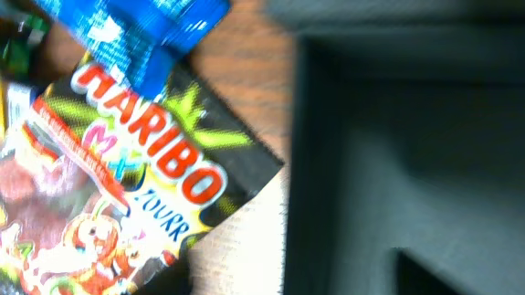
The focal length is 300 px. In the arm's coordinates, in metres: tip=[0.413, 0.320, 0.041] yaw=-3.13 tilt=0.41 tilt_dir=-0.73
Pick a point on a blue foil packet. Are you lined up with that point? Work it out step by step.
Blue foil packet: pixel (139, 35)
Spot straight below the gripper: (320, 223)
Gap right in the image ≈ -0.075 m
Gap up in the image ≈ 0.083 m
Image right, in the arm's axes = (cos(yaw), sin(yaw)) = (cos(-3.13), sin(-3.13)) = (-1.000, -0.012)
Image up, in the arm's axes = (-sin(yaw), cos(yaw)) = (0.012, -1.000)
Move = gap right · image right + gap up · image up = -0.075 · (-1.000, -0.012) + 0.083 · (0.012, -1.000) = (0.076, -0.082) m
Goal = tip + move = (0.413, 0.320) + (0.076, -0.082) = (0.489, 0.238) m
Length of the move = √(0.076² + (-0.082)²) = 0.112 m
Lined up (within 0.02 m)? 0.112 ≥ 0.02, so no
